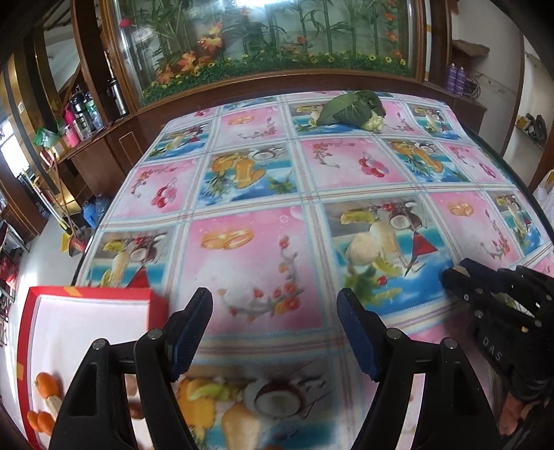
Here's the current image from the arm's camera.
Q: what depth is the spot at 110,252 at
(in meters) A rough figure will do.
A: Somewhere near 0.21 meters.
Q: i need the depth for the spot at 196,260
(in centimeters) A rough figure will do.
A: I'd estimate 20 centimeters.
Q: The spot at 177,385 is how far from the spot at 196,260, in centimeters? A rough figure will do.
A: About 12 centimeters.
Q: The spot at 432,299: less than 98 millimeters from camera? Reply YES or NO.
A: NO
